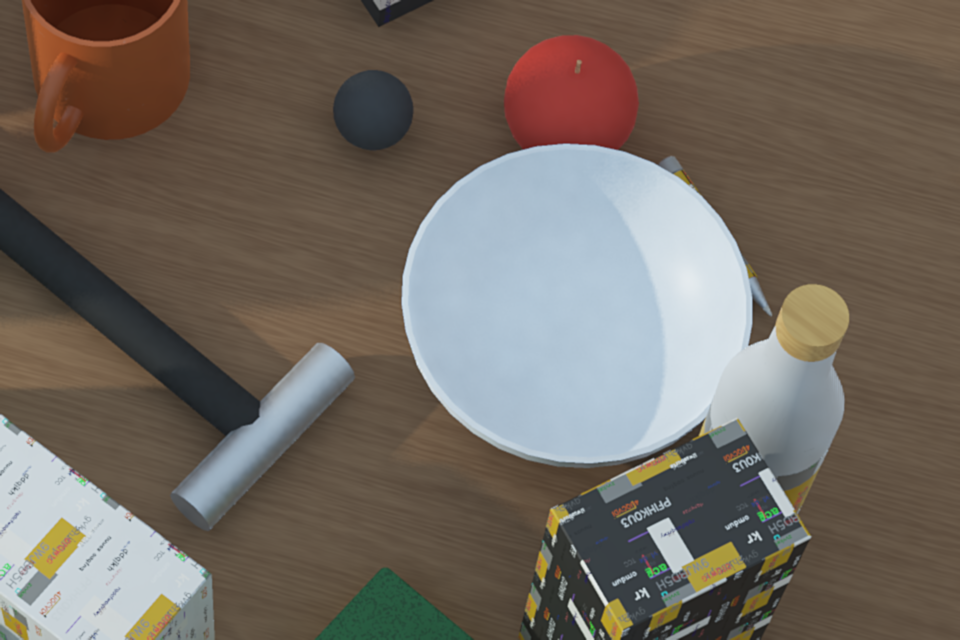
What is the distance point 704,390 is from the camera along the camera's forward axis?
4.831ft

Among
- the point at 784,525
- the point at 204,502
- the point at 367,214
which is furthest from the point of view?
the point at 367,214

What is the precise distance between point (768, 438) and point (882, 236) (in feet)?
0.82

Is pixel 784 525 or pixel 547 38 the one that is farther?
pixel 547 38

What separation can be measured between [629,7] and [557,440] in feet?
0.88

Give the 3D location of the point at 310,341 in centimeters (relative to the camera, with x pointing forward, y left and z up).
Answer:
(150.1, 8.8, -1.1)

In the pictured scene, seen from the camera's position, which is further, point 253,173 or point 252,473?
point 253,173

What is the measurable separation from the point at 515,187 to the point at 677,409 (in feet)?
0.48

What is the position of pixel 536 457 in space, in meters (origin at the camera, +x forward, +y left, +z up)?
(1.425, -0.028, -0.068)

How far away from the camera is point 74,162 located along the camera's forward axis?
1.53 metres

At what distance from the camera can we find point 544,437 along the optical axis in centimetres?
147.4

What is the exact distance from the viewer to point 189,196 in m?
1.53

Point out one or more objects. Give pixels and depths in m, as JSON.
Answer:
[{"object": "box", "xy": [670, 550], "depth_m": 1.273}, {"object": "ball", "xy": [373, 110], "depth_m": 1.515}]

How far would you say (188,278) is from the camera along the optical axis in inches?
59.51

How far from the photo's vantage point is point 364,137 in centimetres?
152.2

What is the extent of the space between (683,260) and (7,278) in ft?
1.16

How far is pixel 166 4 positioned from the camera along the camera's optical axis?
154.8 centimetres

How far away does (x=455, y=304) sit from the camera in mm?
1501
